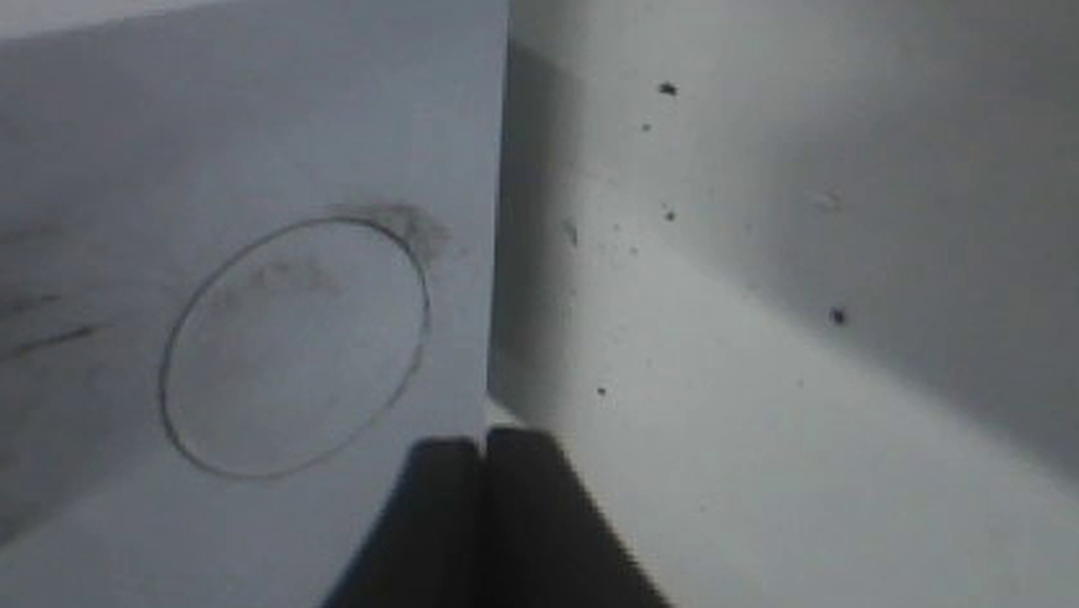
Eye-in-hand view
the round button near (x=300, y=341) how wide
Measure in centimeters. 3.4 cm
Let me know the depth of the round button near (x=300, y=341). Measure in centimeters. 15.1 cm
